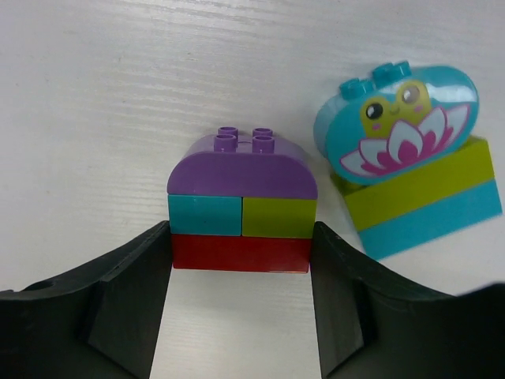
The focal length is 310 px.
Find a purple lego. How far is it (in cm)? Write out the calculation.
Position in the image: (226, 163)
Edges: (182, 159), (306, 164)
Size in pixels = √((306 - 182)² + (164 - 159)²) = 124 px
Physical size ≈ 5.0 cm
Distance from the camera = focal length · physical size / size in pixels = 310 · 5.0 / 124 = 12.5 cm
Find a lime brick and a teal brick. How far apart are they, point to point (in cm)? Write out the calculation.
Lime brick: at (267, 217), depth ≈ 13.1 cm
Teal brick: at (195, 215), depth ≈ 13.2 cm
Gap in the image plane ≈ 3.1 cm
Depth gap = 13.2 - 13.1 = 0.1 cm
Distance = √(gap in the image plane² + depth gap²) = √(3.1² + 0.1²) = 3.1 cm
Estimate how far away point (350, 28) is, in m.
0.139
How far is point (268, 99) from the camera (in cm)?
15.0
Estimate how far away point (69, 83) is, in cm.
15.0
